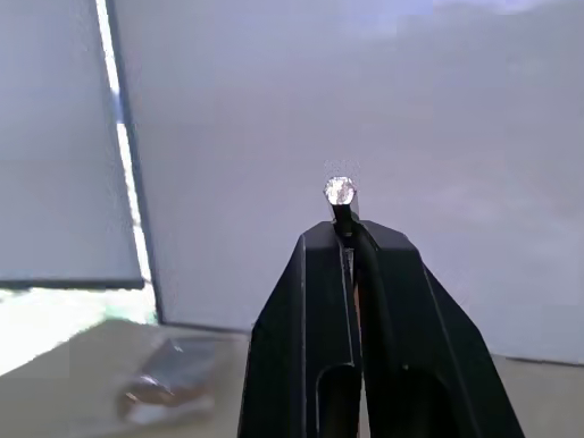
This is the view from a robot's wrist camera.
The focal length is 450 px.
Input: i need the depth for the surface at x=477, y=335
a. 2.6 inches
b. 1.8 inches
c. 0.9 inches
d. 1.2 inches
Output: a
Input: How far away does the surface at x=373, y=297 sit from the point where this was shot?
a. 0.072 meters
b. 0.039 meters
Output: a
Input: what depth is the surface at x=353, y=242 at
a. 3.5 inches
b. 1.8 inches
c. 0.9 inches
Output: a
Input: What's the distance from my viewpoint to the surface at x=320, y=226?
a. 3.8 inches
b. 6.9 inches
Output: a
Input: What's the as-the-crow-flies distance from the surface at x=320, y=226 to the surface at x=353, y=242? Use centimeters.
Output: 0.9 centimeters
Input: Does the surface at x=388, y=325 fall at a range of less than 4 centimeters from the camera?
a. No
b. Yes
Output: a
